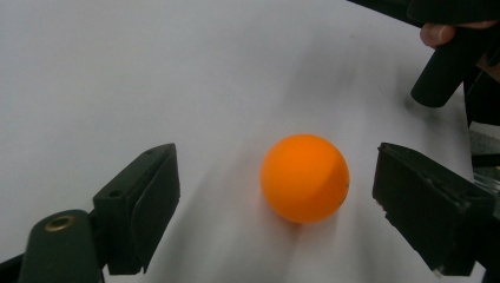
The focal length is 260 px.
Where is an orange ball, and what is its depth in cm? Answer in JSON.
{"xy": [304, 171], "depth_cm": 10.5}
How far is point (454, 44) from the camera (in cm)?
16.7
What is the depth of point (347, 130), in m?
0.177
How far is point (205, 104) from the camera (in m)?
0.167
